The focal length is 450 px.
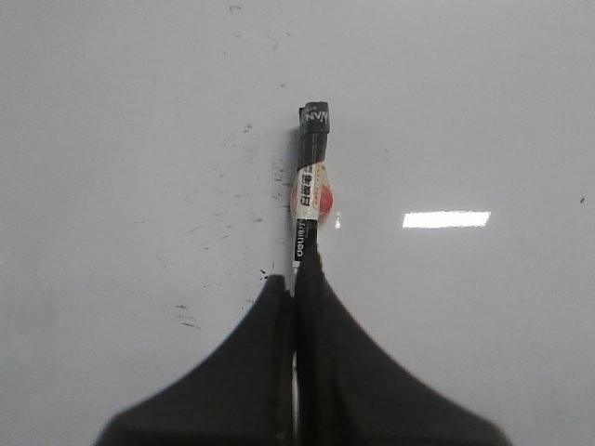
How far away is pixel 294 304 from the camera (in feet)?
0.385

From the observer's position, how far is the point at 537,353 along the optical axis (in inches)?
12.39

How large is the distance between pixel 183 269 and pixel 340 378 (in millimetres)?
267

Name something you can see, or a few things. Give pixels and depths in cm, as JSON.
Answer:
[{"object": "black marker", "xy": [313, 177], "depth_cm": 25.8}, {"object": "whiteboard", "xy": [482, 111], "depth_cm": 33.5}]

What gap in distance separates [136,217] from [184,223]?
35 millimetres

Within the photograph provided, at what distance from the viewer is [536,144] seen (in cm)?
33.1

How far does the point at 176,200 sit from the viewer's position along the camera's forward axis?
1.076 ft

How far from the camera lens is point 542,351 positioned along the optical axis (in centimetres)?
31.5

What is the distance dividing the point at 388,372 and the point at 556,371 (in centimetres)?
30.1

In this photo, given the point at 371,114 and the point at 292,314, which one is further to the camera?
the point at 371,114

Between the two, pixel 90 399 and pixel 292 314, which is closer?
pixel 292 314

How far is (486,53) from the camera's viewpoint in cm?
33.9

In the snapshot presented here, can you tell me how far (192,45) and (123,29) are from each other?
5.3cm

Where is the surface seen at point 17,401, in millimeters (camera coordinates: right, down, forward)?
(-194, 138, 317)

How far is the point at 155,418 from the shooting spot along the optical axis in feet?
0.187

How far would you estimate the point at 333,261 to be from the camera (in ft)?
1.064

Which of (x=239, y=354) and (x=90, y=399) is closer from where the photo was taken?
(x=239, y=354)

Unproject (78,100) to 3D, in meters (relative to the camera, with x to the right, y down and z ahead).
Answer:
(-0.160, -0.074, 0.336)
